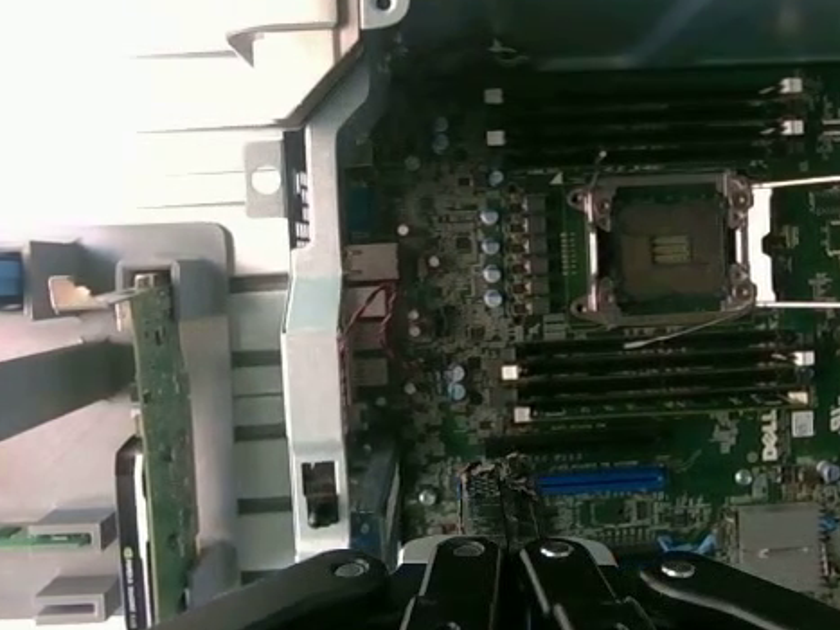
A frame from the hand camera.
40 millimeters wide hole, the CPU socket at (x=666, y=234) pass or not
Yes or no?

no

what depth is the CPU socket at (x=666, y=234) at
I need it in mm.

360 millimeters

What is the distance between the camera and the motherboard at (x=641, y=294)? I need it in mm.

360 millimeters

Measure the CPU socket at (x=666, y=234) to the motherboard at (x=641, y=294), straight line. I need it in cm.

3.3 centimeters

